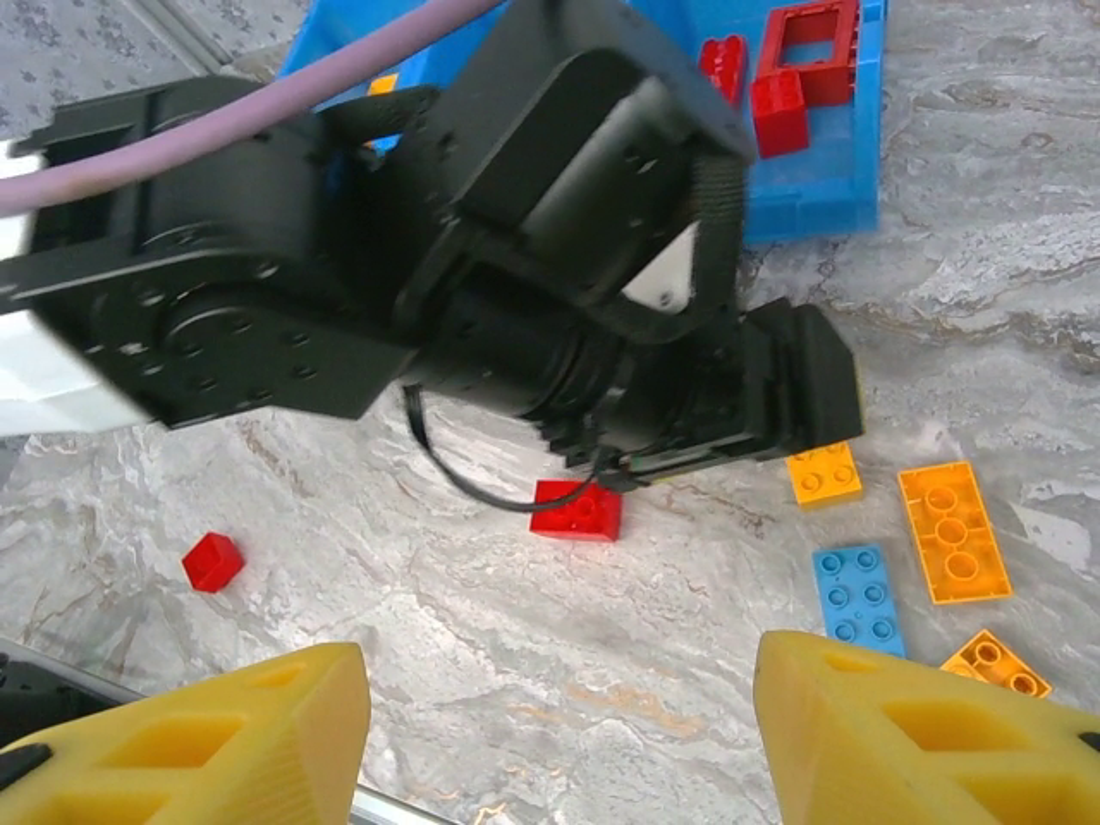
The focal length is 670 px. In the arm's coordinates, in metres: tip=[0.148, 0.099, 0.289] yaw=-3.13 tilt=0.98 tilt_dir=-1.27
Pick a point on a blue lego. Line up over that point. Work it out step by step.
Blue lego: at (853, 583)
Spot straight below the gripper: (793, 726)
Offset right in the picture ~ 0.041 m
Offset up in the picture ~ 0.061 m
Picture right, in the arm's axes = (cos(yaw), sin(yaw)) = (cos(-3.13), sin(-3.13)) = (-1.000, -0.012)
Picture up, in the arm's axes = (-sin(yaw), cos(yaw)) = (0.012, -1.000)
Move = offset right * picture right + offset up * picture up = 0.041 * (-1.000, -0.012) + 0.061 * (0.012, -1.000) = (-0.040, -0.061) m
New position = tip + move = (0.148, 0.099) + (-0.040, -0.061) = (0.108, 0.038) m
Distance to move = sqrt((-0.040)**2 + (-0.061)**2) = 0.073 m
Lined up to begin with (within 0.02 m)? 0.073 >= 0.02, so no
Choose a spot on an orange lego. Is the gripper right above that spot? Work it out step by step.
Orange lego: at (953, 531)
Spot straight below the gripper: (793, 726)
Offset right in the picture ~ 0.088 m
Offset up in the picture ~ 0.078 m
Picture right, in the arm's axes = (cos(yaw), sin(yaw)) = (cos(-3.13), sin(-3.13)) = (-1.000, -0.012)
Picture up, in the arm's axes = (-sin(yaw), cos(yaw)) = (0.012, -1.000)
Move = offset right * picture right + offset up * picture up = 0.088 * (-1.000, -0.012) + 0.078 * (0.012, -1.000) = (-0.087, -0.079) m
New position = tip + move = (0.148, 0.099) + (-0.087, -0.079) = (0.061, 0.020) m
Distance to move = sqrt((-0.087)**2 + (-0.079)**2) = 0.118 m
Lined up (within 0.02 m)? 0.118 >= 0.02, so no
